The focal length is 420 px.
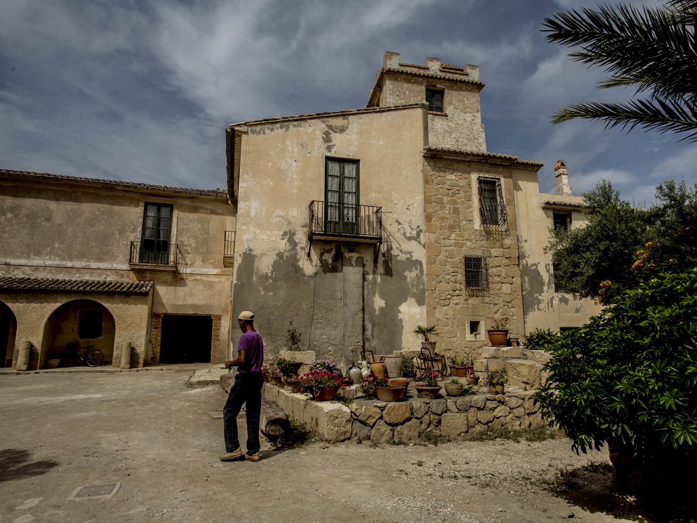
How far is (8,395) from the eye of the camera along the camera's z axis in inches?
393

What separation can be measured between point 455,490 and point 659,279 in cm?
323

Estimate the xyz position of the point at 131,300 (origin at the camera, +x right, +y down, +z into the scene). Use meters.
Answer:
(-8.05, 1.45, 15.91)

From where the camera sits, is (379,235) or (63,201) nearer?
(379,235)

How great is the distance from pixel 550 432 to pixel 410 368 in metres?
4.19

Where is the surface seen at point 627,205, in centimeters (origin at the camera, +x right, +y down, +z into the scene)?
(858, -173, 1250)

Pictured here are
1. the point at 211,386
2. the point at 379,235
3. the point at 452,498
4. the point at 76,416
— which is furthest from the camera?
the point at 379,235

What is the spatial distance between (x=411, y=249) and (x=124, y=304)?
10750mm

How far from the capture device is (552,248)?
1411 cm

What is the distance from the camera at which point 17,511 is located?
3927 mm

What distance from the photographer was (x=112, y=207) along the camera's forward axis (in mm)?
17550

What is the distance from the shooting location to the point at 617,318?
4.32 m

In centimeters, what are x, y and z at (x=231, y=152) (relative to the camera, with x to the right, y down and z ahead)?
(-383, -359, 1393)

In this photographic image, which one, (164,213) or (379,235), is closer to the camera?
(379,235)

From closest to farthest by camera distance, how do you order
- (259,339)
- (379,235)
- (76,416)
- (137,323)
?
(259,339), (76,416), (379,235), (137,323)

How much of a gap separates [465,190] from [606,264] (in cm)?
485

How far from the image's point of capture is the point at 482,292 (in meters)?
13.5

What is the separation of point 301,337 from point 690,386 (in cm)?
998

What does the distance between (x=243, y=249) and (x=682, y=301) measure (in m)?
10.5

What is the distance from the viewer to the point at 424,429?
6.79 m

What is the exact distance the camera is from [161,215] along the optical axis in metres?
18.1

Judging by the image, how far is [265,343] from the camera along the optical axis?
11860mm
